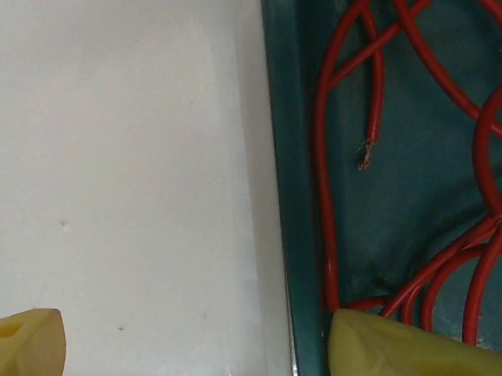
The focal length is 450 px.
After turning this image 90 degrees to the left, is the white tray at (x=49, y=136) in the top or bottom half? Bottom.
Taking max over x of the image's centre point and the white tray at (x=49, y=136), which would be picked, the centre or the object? The centre.
